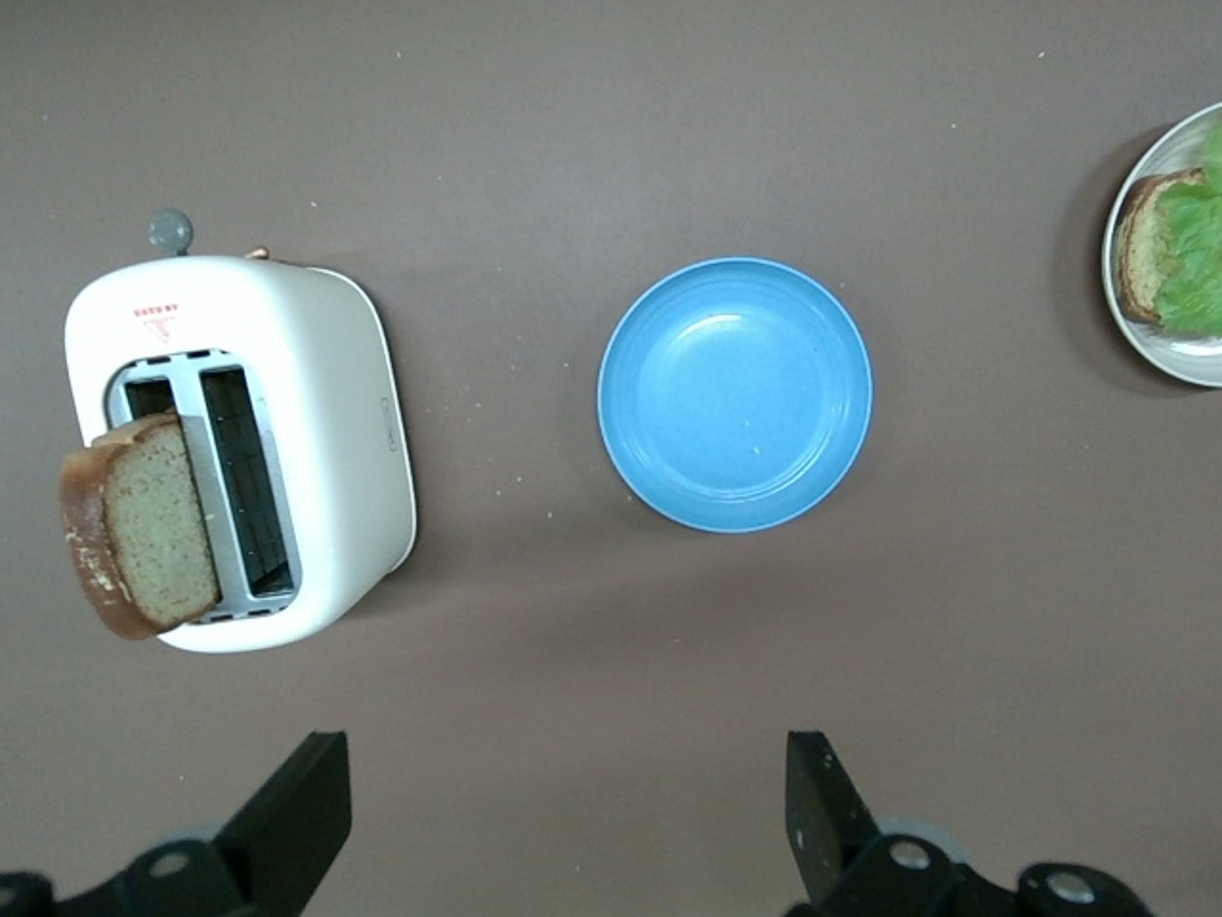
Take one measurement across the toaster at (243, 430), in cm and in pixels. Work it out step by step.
True size: about 21.4 cm
Edge pixels: (203, 256), (292, 640)
Size in pixels = sqrt((292 - 203)^2 + (640 - 256)^2) = 394 px
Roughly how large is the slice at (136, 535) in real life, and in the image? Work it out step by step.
True size: about 10.2 cm
Edge pixels: (111, 430), (160, 631)
Size in pixels = sqrt((160 - 111)^2 + (631 - 430)^2) = 207 px
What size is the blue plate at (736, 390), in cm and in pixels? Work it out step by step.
True size: about 19.9 cm
Edge pixels: (735, 258), (735, 532)
Size in pixels = 532 - 258 = 274 px
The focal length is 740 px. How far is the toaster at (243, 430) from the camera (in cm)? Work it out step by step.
Depth = focal length * true size / size in pixels = 740 * 21.4 / 394 = 40.2 cm
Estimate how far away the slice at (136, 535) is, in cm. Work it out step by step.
Depth = focal length * true size / size in pixels = 740 * 10.2 / 207 = 36.5 cm
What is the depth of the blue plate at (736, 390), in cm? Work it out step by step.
Depth = focal length * true size / size in pixels = 740 * 19.9 / 274 = 53.7 cm
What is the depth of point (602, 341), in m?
0.551
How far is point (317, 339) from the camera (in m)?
0.421
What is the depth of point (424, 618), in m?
0.587
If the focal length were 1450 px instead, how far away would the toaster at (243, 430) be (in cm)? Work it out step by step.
Depth = focal length * true size / size in pixels = 1450 * 21.4 / 394 = 78.8 cm
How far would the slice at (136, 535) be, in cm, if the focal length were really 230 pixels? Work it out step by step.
Depth = focal length * true size / size in pixels = 230 * 10.2 / 207 = 11.3 cm
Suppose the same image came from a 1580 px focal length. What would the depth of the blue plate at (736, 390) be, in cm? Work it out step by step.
Depth = focal length * true size / size in pixels = 1580 * 19.9 / 274 = 114.8 cm
